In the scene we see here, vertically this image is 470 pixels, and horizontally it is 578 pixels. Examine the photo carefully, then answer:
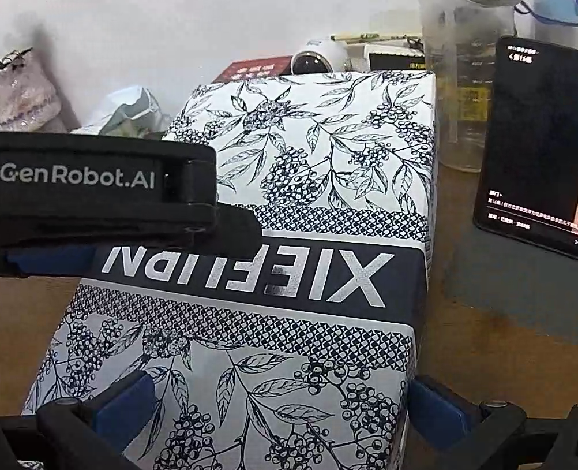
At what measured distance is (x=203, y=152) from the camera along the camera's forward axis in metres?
0.095

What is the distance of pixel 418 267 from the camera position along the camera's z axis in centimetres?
13.9

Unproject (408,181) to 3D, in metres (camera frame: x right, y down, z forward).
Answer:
(0.046, -0.021, 0.161)

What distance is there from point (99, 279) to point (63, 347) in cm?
3.4

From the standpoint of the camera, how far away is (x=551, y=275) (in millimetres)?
301

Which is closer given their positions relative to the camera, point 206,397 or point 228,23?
point 206,397

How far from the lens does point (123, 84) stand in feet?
2.313

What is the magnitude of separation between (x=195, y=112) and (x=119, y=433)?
0.180 meters

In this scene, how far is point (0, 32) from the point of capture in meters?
0.609

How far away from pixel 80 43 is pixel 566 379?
0.823 m

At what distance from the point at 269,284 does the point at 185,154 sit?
2.70 inches

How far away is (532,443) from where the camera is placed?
2.85 inches

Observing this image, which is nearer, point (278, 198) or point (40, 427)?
point (40, 427)

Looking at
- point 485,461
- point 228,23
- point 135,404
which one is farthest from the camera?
point 228,23

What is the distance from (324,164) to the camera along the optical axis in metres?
0.179

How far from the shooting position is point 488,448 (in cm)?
6.6

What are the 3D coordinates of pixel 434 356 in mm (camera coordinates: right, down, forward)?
(100, 82, 275)

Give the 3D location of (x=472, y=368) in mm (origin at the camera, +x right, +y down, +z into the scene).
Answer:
(125, 88, 262)

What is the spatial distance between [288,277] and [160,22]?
0.639m

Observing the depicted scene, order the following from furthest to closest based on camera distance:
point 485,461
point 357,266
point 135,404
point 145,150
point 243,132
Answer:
point 243,132 → point 357,266 → point 135,404 → point 145,150 → point 485,461

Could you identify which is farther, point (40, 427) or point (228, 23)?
point (228, 23)

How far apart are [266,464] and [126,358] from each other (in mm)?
67

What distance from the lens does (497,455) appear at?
0.211 ft
